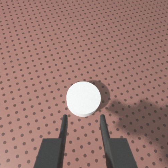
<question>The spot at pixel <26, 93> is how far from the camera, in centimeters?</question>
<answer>23.7cm.</answer>
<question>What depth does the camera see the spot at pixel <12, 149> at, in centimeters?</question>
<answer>20.0cm.</answer>
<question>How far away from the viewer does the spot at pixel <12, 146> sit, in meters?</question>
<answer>0.202m.</answer>
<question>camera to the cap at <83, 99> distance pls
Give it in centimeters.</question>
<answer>22.1cm.</answer>
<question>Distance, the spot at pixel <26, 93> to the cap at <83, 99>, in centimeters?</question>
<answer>9.5cm.</answer>
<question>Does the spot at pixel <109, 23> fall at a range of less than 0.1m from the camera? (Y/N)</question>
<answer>N.</answer>
